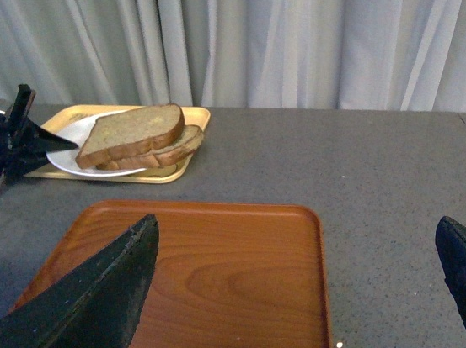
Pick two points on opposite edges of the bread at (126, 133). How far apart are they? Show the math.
Physical size ≈ 14.8 cm
Edge pixels: (83, 145), (184, 118)
Size in pixels = √((184 - 83)² + (145 - 118)²) = 105 px
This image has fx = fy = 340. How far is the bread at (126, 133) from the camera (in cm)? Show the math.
Distance = focal length · physical size / size in pixels = 340 · 14.8 / 105 = 47.9 cm
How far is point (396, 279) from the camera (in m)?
0.357
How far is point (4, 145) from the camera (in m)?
0.437
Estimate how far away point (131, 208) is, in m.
0.451
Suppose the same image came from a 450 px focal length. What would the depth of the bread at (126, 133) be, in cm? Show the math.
Distance = focal length · physical size / size in pixels = 450 · 14.8 / 105 = 63.4 cm
